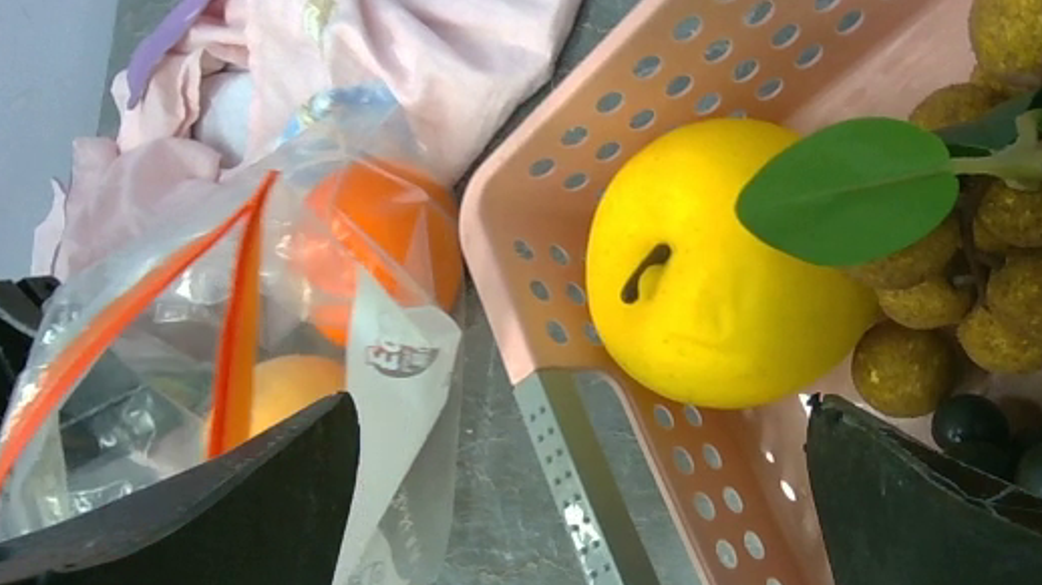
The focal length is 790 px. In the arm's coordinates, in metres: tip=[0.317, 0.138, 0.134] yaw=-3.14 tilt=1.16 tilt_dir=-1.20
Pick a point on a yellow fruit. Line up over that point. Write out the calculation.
Yellow fruit: at (725, 322)
Spot straight below the gripper: (749, 409)
Offset right in the image ≈ 0.003 m
Offset up in the image ≈ 0.020 m
Image right, in the arm's axes = (cos(yaw), sin(yaw)) = (cos(-3.14), sin(-3.14)) = (-1.000, -0.002)
Image up, in the arm's axes = (-sin(yaw), cos(yaw)) = (0.002, -1.000)
Move = offset right · image right + offset up · image up = 0.003 · (-1.000, -0.002) + 0.020 · (0.002, -1.000) = (-0.003, -0.020) m
New position = tip + move = (0.317, 0.138) + (-0.003, -0.020) = (0.314, 0.118) m
Length of the move = √((-0.003)² + (-0.020)²) = 0.02022 m
Lined up to begin with (within 0.02 m)? 0.02022 ≥ 0.02, so no
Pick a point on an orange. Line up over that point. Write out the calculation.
Orange: at (391, 218)
Spot straight below the gripper: (749, 409)
Offset right in the image ≈ -0.167 m
Offset up in the image ≈ 0.079 m
Image right, in the arm's axes = (cos(yaw), sin(yaw)) = (cos(-3.14), sin(-3.14)) = (-1.000, -0.002)
Image up, in the arm's axes = (-sin(yaw), cos(yaw)) = (0.002, -1.000)
Move = offset right · image right + offset up · image up = -0.167 · (-1.000, -0.002) + 0.079 · (0.002, -1.000) = (0.167, -0.079) m
New position = tip + move = (0.317, 0.138) + (0.167, -0.079) = (0.484, 0.059) m
Length of the move = √(0.167² + (-0.079)²) = 0.185 m
Lined up to begin with (within 0.02 m)? 0.185 ≥ 0.02, so no
